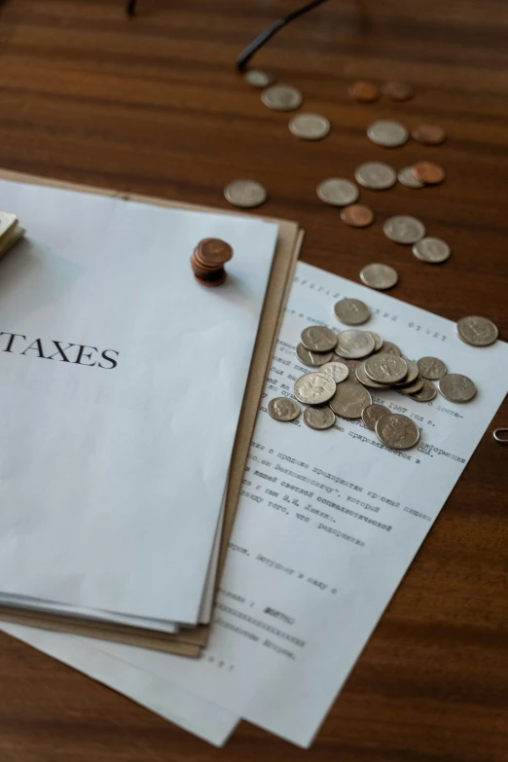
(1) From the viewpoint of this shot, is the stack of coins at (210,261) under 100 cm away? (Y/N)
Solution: Y
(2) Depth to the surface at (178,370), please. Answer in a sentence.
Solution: By my estimate, the surface at (178,370) is 57.3 cm from the camera.
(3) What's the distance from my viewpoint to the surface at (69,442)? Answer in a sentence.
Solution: Measured from the camera, the surface at (69,442) is 54.3 cm away.
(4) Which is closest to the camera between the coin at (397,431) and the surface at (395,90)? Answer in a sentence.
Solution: Of the coin at (397,431) and the surface at (395,90), the shallower in depth is the coin at (397,431).
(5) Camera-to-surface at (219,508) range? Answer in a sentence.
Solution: Measured from the camera, the surface at (219,508) is 52.9 cm away.
